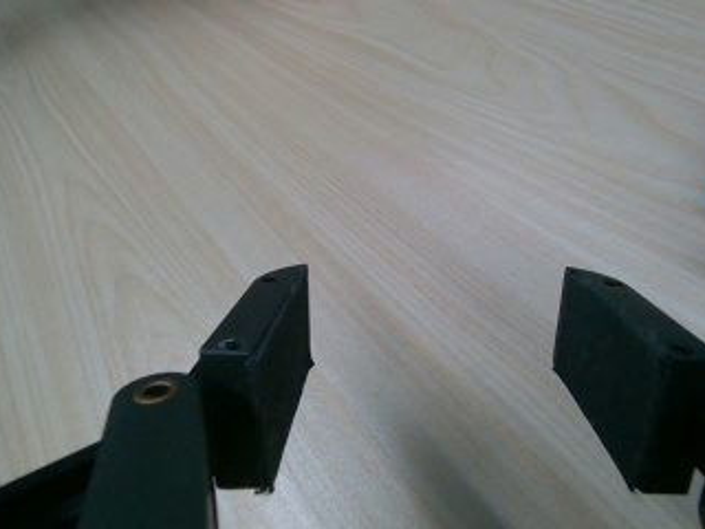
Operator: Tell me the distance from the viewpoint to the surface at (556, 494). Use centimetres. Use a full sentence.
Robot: Seen from the camera, the surface at (556, 494) lies at a depth of 11 cm.
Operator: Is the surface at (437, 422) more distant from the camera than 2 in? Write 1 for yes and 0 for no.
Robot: 1
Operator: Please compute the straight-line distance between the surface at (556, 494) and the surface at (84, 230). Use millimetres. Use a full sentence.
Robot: Measured in 3D, the distance from the surface at (556, 494) to the surface at (84, 230) is 208 mm.
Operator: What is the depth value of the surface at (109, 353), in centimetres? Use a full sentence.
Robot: Measured from the camera, the surface at (109, 353) is 17 cm away.
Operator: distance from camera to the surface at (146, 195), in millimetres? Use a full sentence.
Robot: In camera coordinates, the surface at (146, 195) has a depth of 218 mm.
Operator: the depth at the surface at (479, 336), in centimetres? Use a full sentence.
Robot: The camera sees the surface at (479, 336) at a depth of 14 cm.
